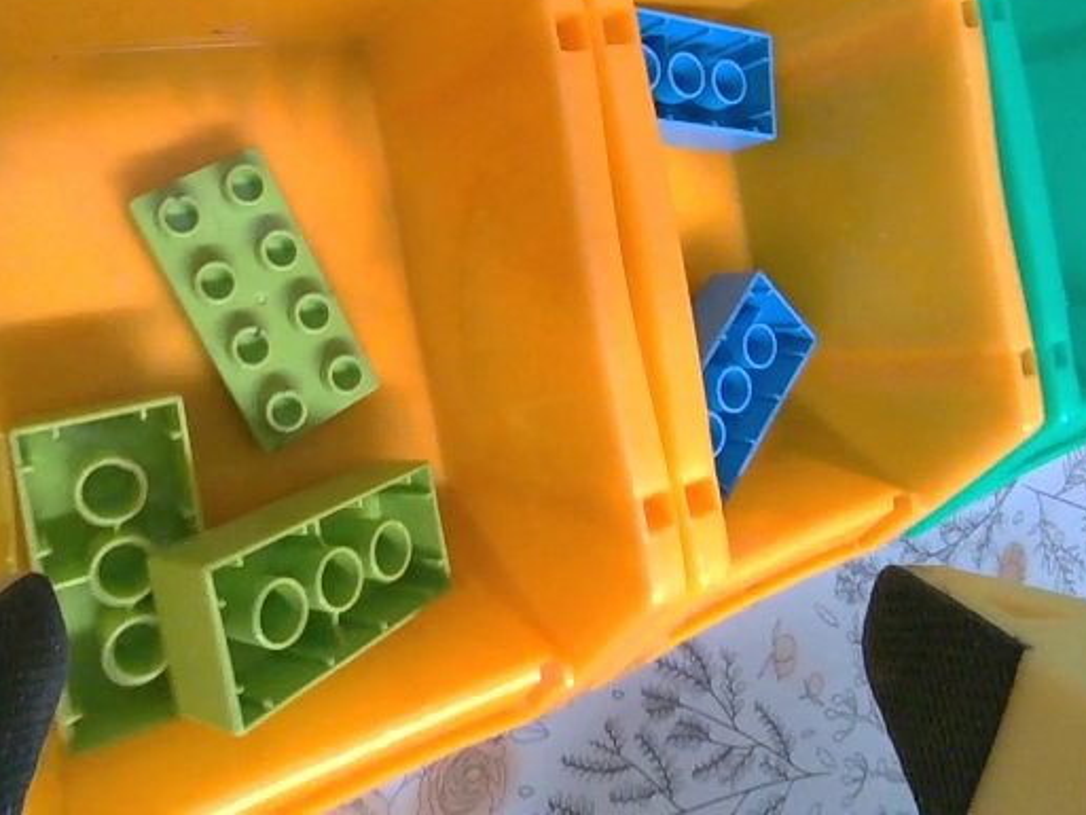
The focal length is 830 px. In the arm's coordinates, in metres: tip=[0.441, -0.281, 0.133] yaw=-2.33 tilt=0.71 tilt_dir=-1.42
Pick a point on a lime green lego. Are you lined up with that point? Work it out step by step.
Lime green lego: at (280, 593)
Where the gripper would land if it went straight down: (264, 509)
Offset right in the picture ≈ 0.001 m
Offset up in the picture ≈ -0.016 m
Picture right, in the arm's axes = (cos(yaw), sin(yaw)) = (cos(-2.33), sin(-2.33)) = (-0.688, -0.725)
Picture up, in the arm's axes = (-sin(yaw), cos(yaw)) = (0.725, -0.688)
Move = offset right × picture right + offset up × picture up = 0.001 × (-0.688, -0.725) + (-0.016) × (0.725, -0.688) = (-0.012, 0.010) m
New position = tip + move = (0.441, -0.281) + (-0.012, 0.010) = (0.429, -0.271) m
Length of the move = √((-0.012)² + 0.010²) = 0.016 m
Lined up (within 0.02 m)? 0.016 < 0.02, so yes
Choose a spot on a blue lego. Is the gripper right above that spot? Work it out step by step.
Blue lego: at (708, 68)
Where the gripper would land if it went straight down: (264, 509)
Offset right in the picture ≈ 0.126 m
Offset up in the picture ≈ 0.113 m
Picture right, in the arm's axes = (cos(yaw), sin(yaw)) = (cos(-2.33), sin(-2.33)) = (-0.688, -0.725)
Picture up, in the arm's axes = (-sin(yaw), cos(yaw)) = (0.725, -0.688)
Move = offset right × picture right + offset up × picture up = 0.126 × (-0.688, -0.725) + 0.113 × (0.725, -0.688) = (-0.005, -0.169) m
New position = tip + move = (0.441, -0.281) + (-0.005, -0.169) = (0.436, -0.450) m
Length of the move = √((-0.005)² + (-0.169)²) = 0.169 m
Lined up (within 0.02 m)? 0.169 ≥ 0.02, so no
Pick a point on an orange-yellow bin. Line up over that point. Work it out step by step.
Orange-yellow bin: at (41, 11)
Where the gripper would land if it went straight down: (264, 509)
Offset right in the picture ≈ -0.044 m
Offset up in the picture ≈ 0.095 m
Picture right, in the arm's axes = (cos(yaw), sin(yaw)) = (cos(-2.33), sin(-2.33)) = (-0.688, -0.725)
Picture up, in the arm's axes = (-sin(yaw), cos(yaw)) = (0.725, -0.688)
Move = offset right × picture right + offset up × picture up = -0.044 × (-0.688, -0.725) + 0.095 × (0.725, -0.688) = (0.099, -0.033) m
New position = tip + move = (0.441, -0.281) + (0.099, -0.033) = (0.540, -0.314) m
Length of the move = √(0.099² + (-0.033)²) = 0.104 m
Lined up already (within 0.02 m)? 0.104 ≥ 0.02, so no
